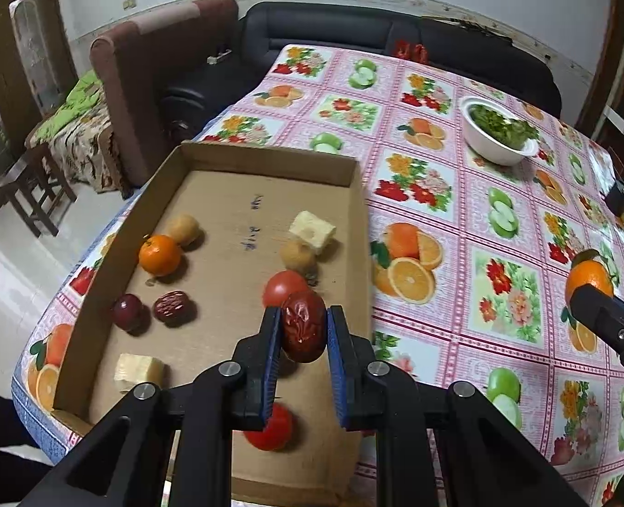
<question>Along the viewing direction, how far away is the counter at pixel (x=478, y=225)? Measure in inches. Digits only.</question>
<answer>11</answer>
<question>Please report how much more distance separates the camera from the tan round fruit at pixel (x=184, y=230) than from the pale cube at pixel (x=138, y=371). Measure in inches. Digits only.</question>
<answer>3</answer>
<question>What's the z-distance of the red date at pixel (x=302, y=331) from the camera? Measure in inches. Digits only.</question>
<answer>4</answer>
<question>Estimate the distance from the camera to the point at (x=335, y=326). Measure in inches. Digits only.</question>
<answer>4</answer>
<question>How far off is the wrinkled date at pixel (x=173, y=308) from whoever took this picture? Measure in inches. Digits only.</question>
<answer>7</answer>
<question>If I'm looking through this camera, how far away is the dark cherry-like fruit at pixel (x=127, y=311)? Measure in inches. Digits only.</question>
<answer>7</answer>
